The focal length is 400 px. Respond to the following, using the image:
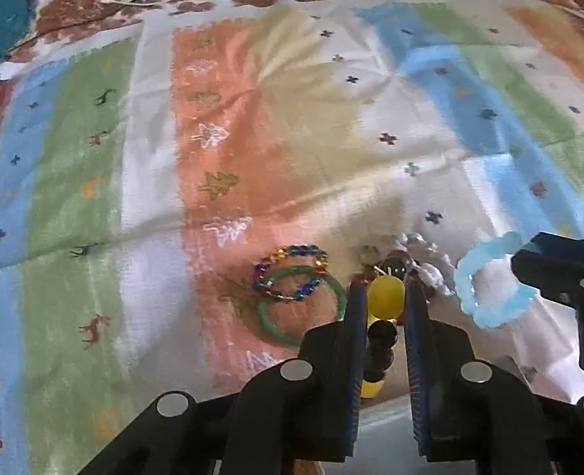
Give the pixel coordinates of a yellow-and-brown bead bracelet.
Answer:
(384, 299)

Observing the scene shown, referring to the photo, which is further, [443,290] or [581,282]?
[443,290]

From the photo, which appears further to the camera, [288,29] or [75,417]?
[288,29]

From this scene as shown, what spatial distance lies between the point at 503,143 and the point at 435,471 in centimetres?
36.3

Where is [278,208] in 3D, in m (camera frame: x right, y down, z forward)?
(-0.013, -0.027, 0.370)

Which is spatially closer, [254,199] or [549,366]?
[549,366]

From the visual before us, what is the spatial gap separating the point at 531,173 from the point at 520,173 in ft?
0.052

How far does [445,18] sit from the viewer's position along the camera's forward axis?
592 millimetres

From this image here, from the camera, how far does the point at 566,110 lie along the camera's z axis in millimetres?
458

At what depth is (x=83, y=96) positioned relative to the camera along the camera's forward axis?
1.566 ft

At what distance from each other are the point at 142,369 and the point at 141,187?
185 mm

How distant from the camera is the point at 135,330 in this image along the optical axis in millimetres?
306

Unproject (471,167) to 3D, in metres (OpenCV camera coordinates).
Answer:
(0.187, -0.073, 0.384)

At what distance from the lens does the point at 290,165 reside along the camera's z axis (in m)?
0.400

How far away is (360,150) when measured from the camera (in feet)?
1.338

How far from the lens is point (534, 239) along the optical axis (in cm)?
17.0

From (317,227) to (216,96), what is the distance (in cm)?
22.6

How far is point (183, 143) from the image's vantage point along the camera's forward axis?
0.423 m
